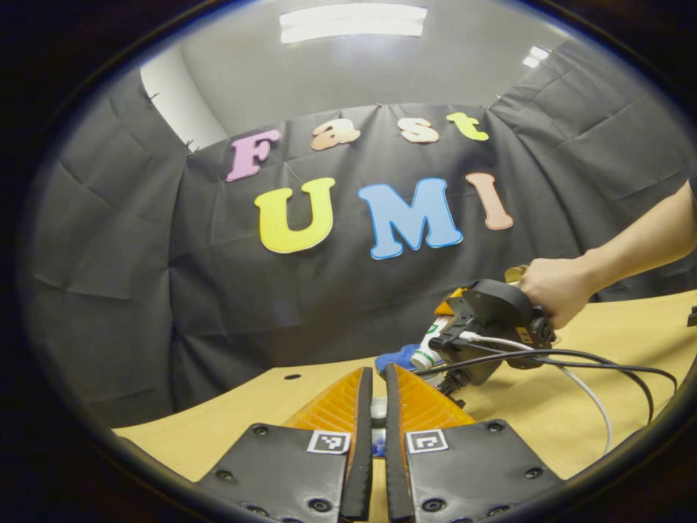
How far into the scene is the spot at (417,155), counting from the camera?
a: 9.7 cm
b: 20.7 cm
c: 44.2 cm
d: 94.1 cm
d: 94.1 cm
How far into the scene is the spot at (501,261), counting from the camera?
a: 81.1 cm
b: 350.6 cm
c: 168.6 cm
a: 81.1 cm
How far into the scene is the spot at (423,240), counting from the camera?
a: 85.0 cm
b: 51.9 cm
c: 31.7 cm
a: 85.0 cm
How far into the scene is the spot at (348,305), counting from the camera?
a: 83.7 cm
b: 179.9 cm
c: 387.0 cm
a: 83.7 cm
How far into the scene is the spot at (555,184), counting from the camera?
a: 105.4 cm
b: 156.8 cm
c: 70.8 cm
c: 70.8 cm
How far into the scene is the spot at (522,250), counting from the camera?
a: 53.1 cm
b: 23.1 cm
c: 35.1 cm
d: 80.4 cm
d: 80.4 cm
